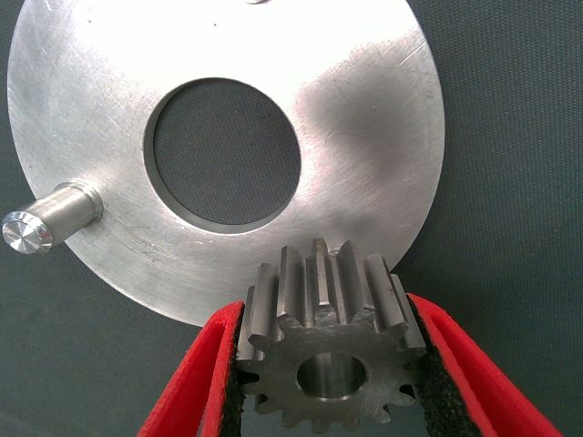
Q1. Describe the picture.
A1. A red gripper holds a metal gear beside a flat silver ring-shaped plate with a metal pin, on a dark surface.

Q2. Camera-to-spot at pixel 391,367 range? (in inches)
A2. Around 3.0 inches.

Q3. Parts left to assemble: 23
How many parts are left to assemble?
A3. There are 23 parts left to assemble.

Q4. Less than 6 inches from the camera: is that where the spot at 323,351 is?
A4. Yep.

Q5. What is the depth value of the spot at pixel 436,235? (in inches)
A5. Around 4.9 inches.

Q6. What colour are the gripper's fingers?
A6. They are red with black inner pads.

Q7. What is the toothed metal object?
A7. It is a gear with a round hole through its centre.

